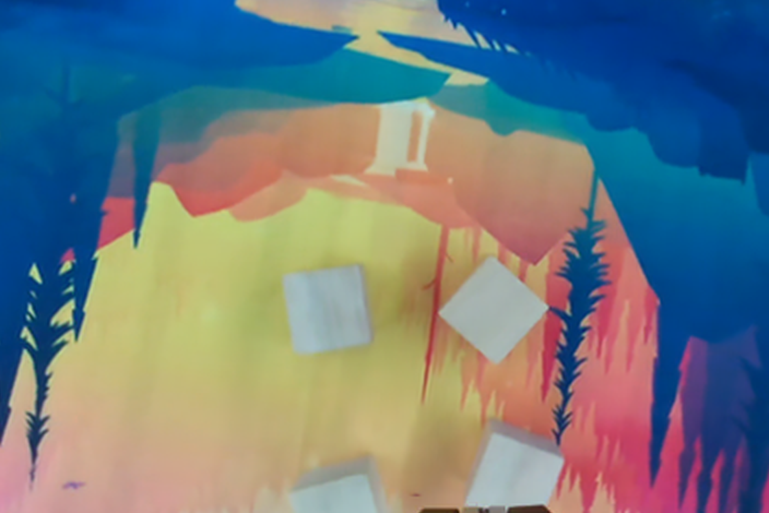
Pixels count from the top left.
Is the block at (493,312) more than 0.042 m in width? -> no
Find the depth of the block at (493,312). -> Approximately 31.5 cm.
